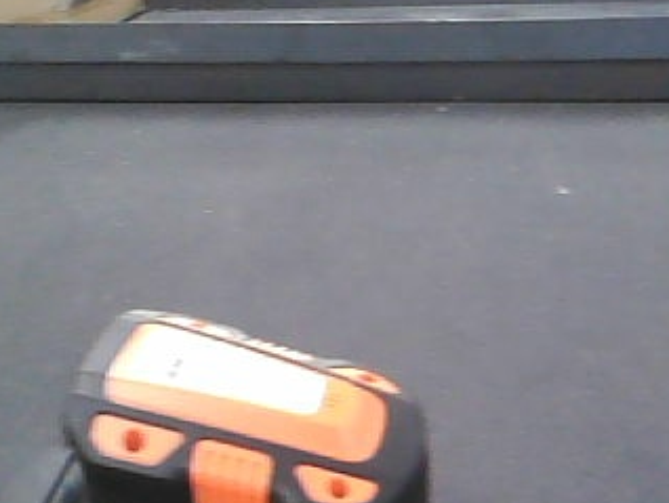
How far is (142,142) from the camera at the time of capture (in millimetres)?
925

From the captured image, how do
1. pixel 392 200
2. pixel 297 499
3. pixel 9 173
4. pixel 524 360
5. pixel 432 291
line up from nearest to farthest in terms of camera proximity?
pixel 297 499, pixel 524 360, pixel 432 291, pixel 392 200, pixel 9 173

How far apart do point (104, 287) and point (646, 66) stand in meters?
0.497

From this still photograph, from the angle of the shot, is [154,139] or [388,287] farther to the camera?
[154,139]

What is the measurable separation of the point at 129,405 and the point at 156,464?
0.019 m

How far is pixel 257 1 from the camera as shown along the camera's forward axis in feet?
3.941

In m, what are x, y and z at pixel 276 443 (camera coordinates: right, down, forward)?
(-0.016, 0.054, 0.296)

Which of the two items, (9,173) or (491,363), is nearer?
(491,363)

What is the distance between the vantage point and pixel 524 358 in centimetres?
59.4

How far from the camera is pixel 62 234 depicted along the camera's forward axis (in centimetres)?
78.4

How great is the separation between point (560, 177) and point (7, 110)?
1.768 feet

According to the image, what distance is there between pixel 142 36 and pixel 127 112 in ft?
0.235

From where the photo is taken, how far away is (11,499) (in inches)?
4.00

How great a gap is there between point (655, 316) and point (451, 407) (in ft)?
0.485

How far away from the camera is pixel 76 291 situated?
710 millimetres

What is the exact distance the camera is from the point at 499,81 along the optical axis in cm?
92.4

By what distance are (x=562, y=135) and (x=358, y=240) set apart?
0.230 metres

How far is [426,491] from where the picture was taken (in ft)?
1.009

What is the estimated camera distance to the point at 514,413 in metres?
0.553

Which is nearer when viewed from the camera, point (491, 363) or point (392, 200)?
point (491, 363)

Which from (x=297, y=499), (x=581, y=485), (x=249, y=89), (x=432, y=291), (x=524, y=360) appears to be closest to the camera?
(x=297, y=499)

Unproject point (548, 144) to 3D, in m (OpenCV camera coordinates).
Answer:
(0.176, -0.088, 0.846)

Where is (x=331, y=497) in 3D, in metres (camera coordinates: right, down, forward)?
(-0.001, 0.068, 0.289)
